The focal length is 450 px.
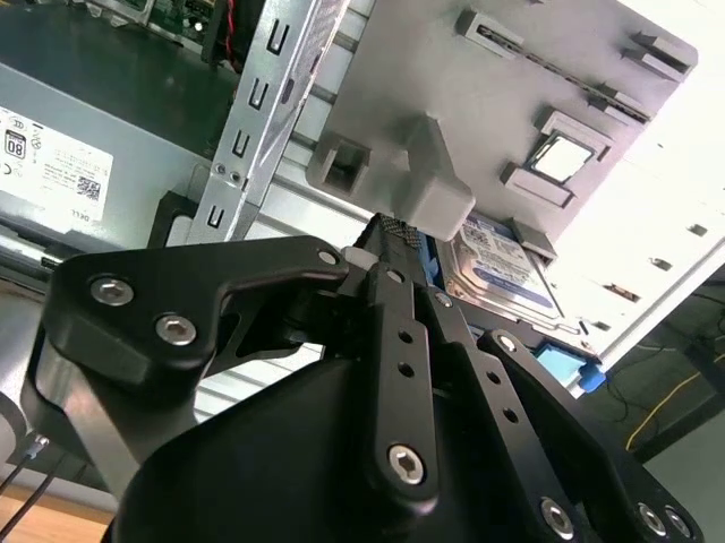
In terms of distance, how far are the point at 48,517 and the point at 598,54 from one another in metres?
1.659

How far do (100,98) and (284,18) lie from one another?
0.100m

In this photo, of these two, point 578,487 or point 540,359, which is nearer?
point 578,487

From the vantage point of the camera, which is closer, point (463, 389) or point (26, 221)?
point (463, 389)

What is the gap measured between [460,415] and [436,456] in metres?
0.023

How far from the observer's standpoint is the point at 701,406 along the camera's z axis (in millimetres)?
1632

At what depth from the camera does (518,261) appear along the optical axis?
0.320 meters

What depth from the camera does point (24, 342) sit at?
421 mm

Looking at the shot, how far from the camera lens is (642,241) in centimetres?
39.2

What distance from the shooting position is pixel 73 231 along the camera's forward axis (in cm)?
22.5

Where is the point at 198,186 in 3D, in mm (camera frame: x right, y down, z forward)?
(-75, -39, 209)

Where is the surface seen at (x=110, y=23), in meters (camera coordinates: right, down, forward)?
(-0.155, -0.153, 0.276)

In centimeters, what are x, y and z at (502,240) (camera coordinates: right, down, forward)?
(10.8, -2.2, 34.2)

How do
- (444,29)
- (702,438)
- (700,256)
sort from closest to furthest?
1. (444,29)
2. (700,256)
3. (702,438)

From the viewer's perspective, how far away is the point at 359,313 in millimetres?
108

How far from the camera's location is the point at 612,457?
0.089 meters

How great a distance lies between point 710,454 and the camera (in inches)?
62.30

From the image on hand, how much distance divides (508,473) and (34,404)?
0.083 metres

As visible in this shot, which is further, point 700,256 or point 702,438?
point 702,438

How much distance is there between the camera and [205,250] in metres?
0.094

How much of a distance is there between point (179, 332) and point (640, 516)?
8.4cm

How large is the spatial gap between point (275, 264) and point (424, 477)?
2.20 inches

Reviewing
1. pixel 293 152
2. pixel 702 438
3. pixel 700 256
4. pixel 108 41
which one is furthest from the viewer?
pixel 702 438
